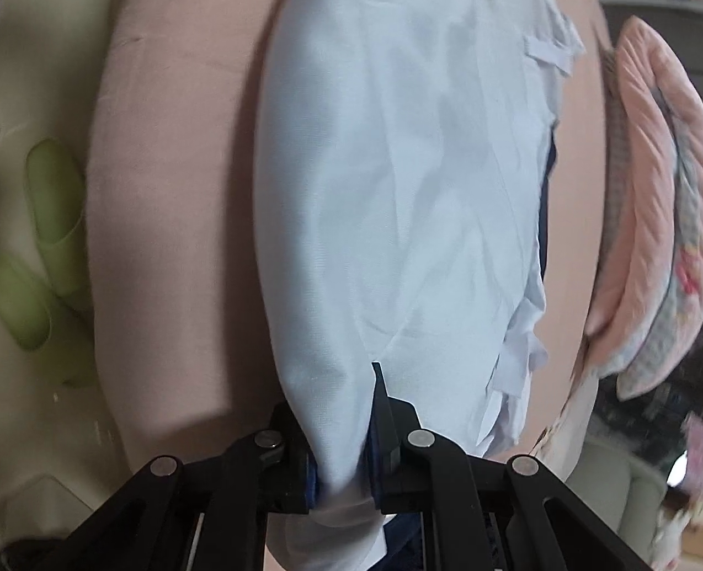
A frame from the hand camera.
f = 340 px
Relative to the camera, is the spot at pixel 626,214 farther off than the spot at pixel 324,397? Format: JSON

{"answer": true}

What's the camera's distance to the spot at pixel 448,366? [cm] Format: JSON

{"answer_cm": 13.8}

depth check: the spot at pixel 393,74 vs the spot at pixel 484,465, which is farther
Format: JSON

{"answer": "spot at pixel 393,74"}

